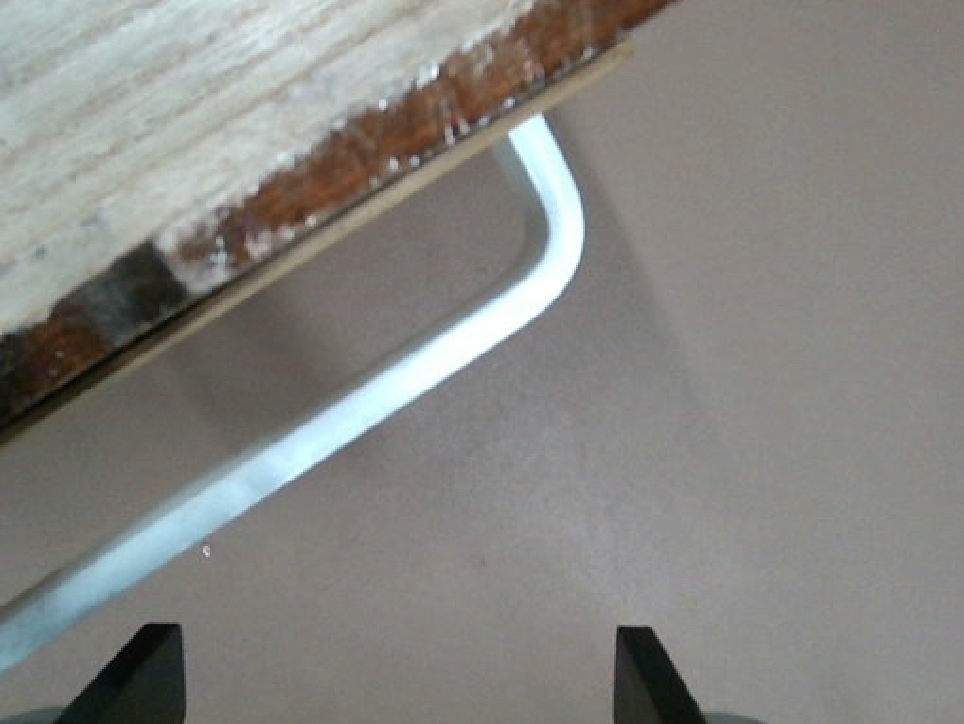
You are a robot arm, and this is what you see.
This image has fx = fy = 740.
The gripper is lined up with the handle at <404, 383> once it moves 0.003 m to the right and 0.066 m up.
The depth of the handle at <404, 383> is 0.126 m.
